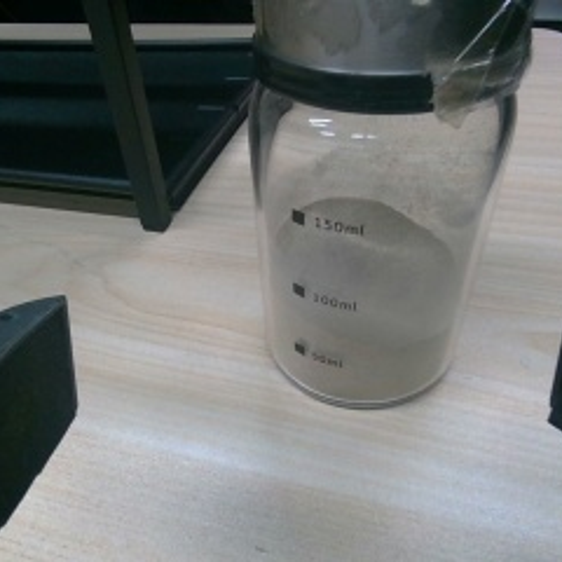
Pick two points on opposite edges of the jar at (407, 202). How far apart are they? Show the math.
Physical span ≈ 7.0 cm
Edges: (255, 196), (491, 206)
Span in pixels = √((491 - 255)² + (206 - 196)²) = 236 px
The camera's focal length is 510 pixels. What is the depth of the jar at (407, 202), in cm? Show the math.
Depth = focal length × physical span / span in pixels = 510 × 7.0 / 236 = 15.1 cm
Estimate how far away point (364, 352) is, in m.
0.169
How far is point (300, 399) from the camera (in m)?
0.191
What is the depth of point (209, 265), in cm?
25.4
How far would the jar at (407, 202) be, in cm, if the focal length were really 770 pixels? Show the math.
Depth = focal length × physical span / span in pixels = 770 × 7.0 / 236 = 22.8 cm
